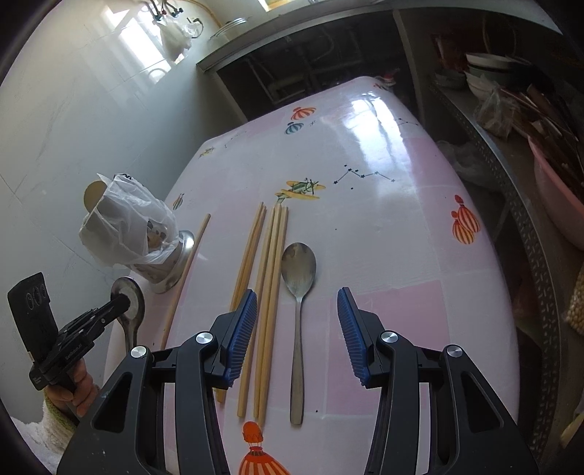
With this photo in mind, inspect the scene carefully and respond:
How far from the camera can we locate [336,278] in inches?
7.74

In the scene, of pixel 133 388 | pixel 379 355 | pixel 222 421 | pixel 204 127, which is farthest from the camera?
pixel 204 127

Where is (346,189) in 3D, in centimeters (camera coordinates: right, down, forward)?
(5.6, -6.0, 25.3)

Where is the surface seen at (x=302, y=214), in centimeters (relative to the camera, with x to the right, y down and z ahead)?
(0.5, -3.0, 26.1)

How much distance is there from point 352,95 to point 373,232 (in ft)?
1.230

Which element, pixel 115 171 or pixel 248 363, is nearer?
pixel 248 363

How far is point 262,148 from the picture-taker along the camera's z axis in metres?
0.419

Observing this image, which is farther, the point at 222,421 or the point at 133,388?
the point at 222,421

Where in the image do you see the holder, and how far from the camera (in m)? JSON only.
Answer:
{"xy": [164, 256], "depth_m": 0.271}

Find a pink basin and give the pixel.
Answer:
(558, 205)

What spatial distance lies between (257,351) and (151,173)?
2.682 ft

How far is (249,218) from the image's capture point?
0.993ft

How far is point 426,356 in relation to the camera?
0.069m

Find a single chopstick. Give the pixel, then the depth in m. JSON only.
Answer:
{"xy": [186, 270], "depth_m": 0.297}

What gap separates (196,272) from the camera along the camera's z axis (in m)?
0.289

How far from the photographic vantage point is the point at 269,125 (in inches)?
19.15

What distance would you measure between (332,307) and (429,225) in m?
0.117

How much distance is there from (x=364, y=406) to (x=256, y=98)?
164.5 cm

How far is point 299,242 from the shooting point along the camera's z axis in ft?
0.714

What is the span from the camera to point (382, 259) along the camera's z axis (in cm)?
18.7
